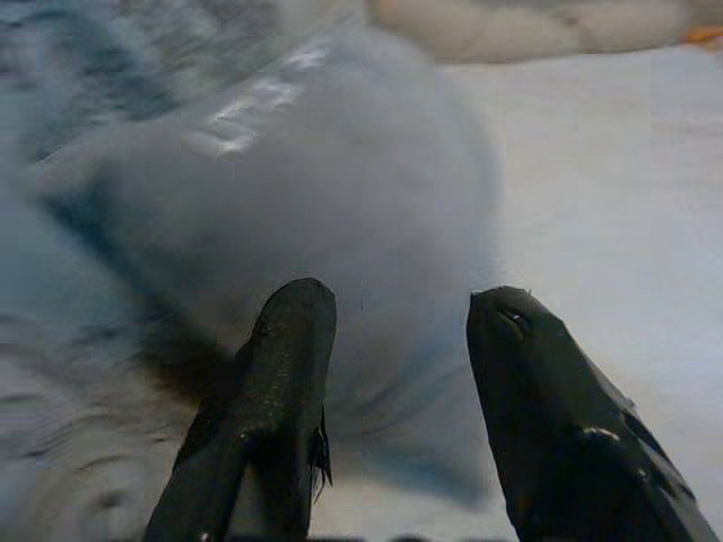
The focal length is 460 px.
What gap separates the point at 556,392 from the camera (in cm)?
6.4

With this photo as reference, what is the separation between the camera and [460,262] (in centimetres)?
25.4

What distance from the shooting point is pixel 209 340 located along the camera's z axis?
0.215m

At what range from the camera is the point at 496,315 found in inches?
3.35

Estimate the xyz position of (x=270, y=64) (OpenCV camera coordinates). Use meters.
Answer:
(-0.055, -0.124, 0.272)

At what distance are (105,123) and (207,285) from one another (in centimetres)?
9.1

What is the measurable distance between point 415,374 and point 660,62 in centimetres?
105.6

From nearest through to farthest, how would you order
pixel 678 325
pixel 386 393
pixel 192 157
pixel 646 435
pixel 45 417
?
1. pixel 646 435
2. pixel 45 417
3. pixel 192 157
4. pixel 386 393
5. pixel 678 325

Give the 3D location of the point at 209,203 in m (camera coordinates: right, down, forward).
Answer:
(-0.068, -0.030, 0.203)

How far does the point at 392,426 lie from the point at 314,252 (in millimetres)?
103

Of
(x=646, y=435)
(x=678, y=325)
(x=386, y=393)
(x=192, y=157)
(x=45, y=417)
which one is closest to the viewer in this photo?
(x=646, y=435)

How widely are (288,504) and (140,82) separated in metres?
0.260

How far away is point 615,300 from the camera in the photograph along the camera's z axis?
1.261 feet

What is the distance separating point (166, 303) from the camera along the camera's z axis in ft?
0.675

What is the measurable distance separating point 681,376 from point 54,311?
0.384 m

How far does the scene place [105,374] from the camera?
8.07 inches

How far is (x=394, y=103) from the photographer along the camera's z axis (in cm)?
30.4

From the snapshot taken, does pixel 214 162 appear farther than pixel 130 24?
No

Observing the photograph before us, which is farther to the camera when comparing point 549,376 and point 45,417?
point 45,417

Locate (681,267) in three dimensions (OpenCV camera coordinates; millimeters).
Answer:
(293, -5, 416)

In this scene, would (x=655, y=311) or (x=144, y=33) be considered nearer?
(x=144, y=33)

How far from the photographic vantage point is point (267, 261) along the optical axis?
0.695 ft
